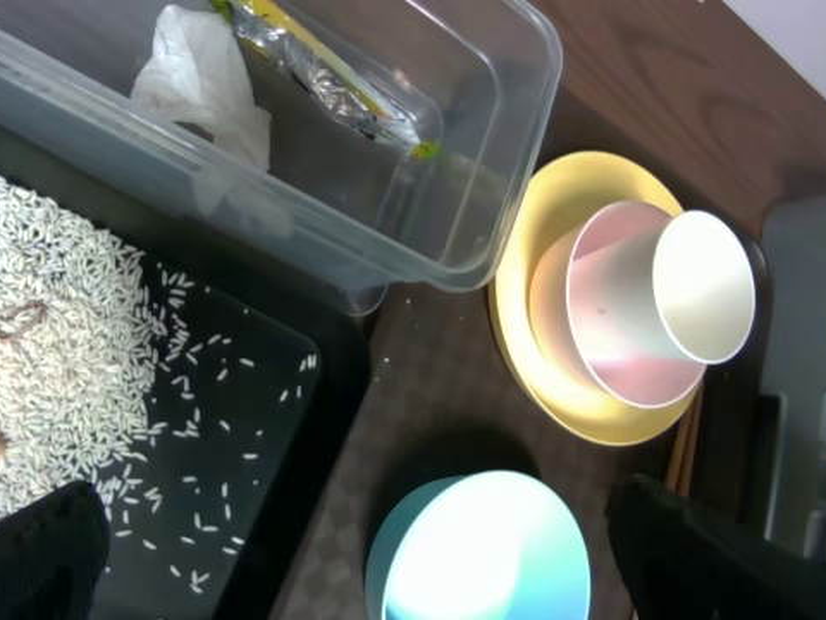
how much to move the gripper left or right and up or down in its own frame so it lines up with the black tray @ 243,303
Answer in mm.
Shift 54 millimeters left and 47 millimeters down.
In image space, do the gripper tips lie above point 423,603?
Yes.
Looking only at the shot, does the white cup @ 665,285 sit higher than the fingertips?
Yes.
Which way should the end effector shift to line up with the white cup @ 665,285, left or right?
Right, judging by the image.
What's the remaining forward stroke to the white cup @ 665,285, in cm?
Looks like 19.9 centimeters.
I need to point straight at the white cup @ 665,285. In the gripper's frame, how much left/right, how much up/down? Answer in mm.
The gripper should go 164 millimeters right and 44 millimeters down.
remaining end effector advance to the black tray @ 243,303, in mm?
That'd be 181 millimeters.
